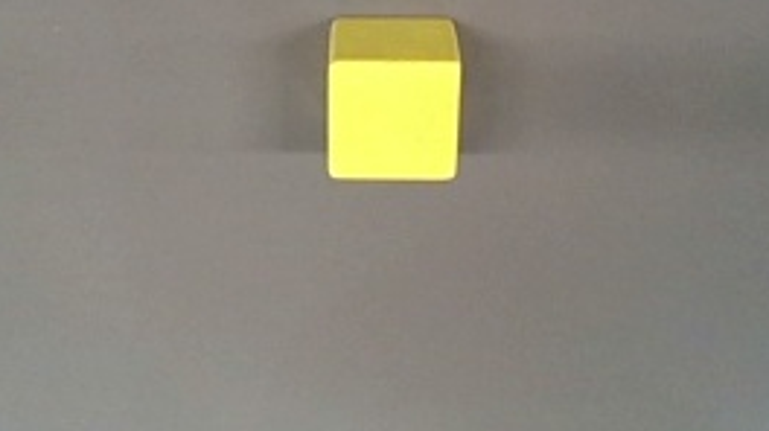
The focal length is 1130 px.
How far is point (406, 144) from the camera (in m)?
0.42
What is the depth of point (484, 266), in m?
0.50
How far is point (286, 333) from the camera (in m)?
0.52
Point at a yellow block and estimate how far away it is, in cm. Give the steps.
Location: (391, 62)
Edges: (393, 18), (393, 179)
Span in the image = 179 - 18 = 161 px
True span ≈ 6.5 cm
Distance from the camera = focal length · true span / span in the image = 1130 · 6.5 / 161 = 45.6 cm
